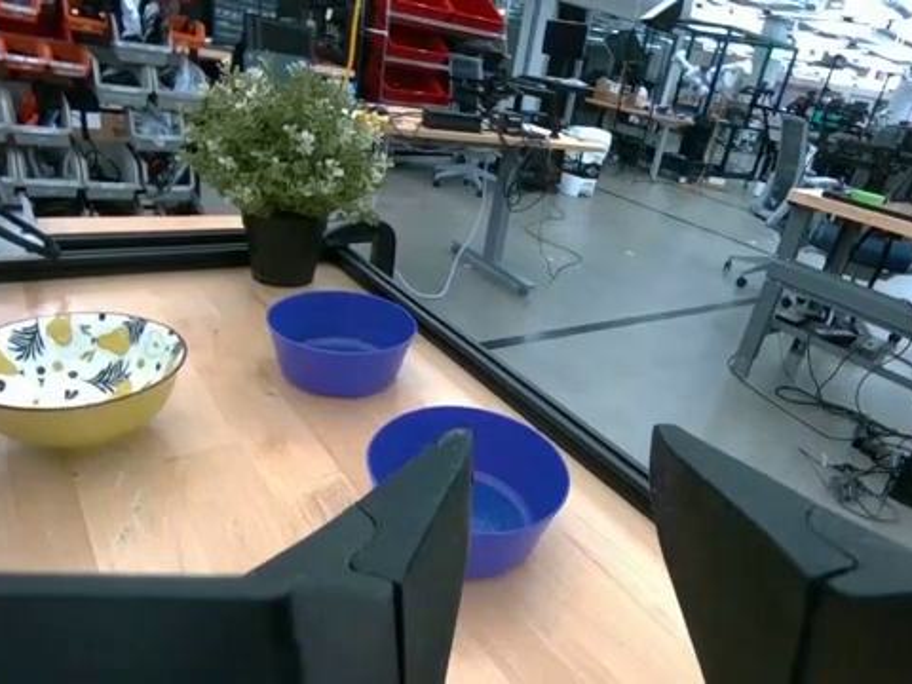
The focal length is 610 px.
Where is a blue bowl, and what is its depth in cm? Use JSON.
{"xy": [339, 331], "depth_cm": 55.5}
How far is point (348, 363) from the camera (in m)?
0.465
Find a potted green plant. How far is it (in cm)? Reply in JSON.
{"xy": [285, 151], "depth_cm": 55.1}
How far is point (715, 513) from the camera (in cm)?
7.8
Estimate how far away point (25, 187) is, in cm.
187.0
